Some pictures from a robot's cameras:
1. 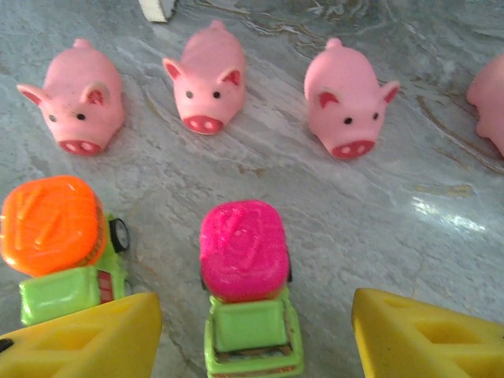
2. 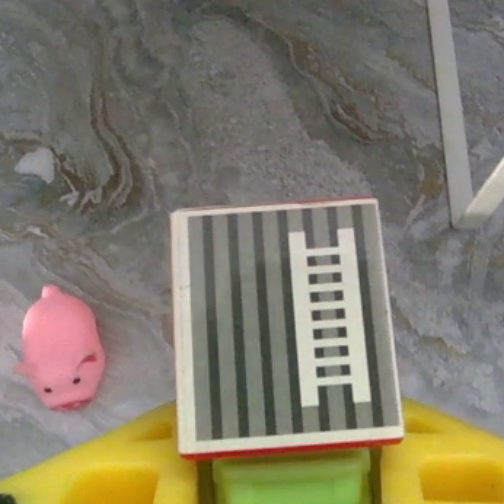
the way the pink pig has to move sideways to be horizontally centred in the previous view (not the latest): left.
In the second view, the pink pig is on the left.
